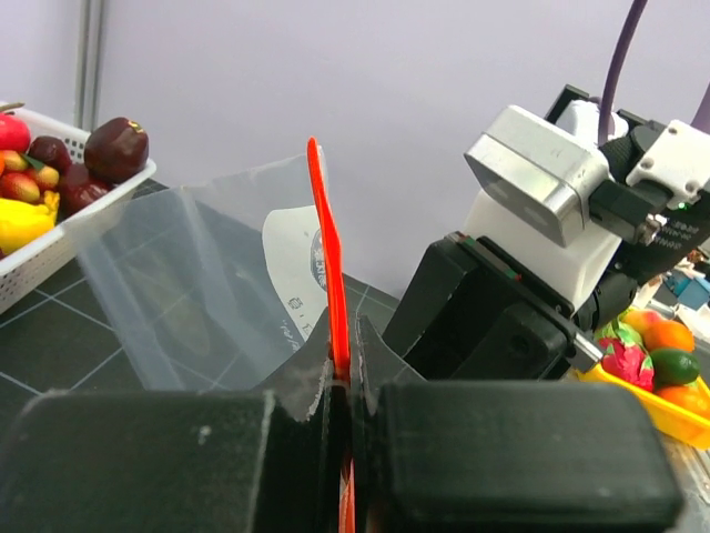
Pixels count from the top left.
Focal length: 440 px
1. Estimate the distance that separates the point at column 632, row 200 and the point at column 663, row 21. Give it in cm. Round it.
The distance is about 64 cm.
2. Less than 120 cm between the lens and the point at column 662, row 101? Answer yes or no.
Yes.
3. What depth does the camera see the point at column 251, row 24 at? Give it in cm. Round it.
70 cm, roughly.
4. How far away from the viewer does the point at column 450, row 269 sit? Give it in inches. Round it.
I'd say 7 in.
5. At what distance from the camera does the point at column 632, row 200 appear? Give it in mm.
Close to 130 mm.
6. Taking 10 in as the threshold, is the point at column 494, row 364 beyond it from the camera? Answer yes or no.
No.
